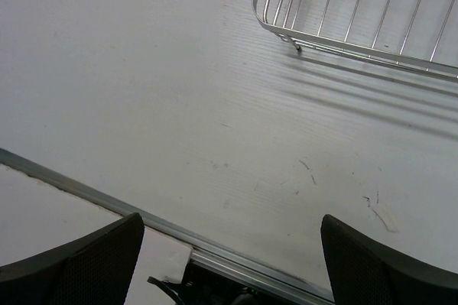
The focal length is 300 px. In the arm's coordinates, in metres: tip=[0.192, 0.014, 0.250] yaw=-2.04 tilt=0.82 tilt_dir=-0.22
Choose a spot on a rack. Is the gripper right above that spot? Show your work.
Rack: at (433, 38)
Going straight down, the gripper lands at: (288, 183)
Offset right in the image ≈ 0.156 m
Offset up in the image ≈ 0.163 m
Image right, in the arm's axes = (cos(yaw), sin(yaw)) = (cos(-2.04), sin(-2.04)) = (-0.452, -0.892)
Image up, in the arm's axes = (-sin(yaw), cos(yaw)) = (0.892, -0.452)
Move = offset right × image right + offset up × image up = 0.156 × (-0.452, -0.892) + 0.163 × (0.892, -0.452) = (0.075, -0.213) m
New position = tip + move = (0.192, 0.014) + (0.075, -0.213) = (0.267, -0.199) m
Distance to move = √(0.075² + (-0.213)²) = 0.226 m
Lined up (within 0.02 m)? 0.226 ≥ 0.02, so no
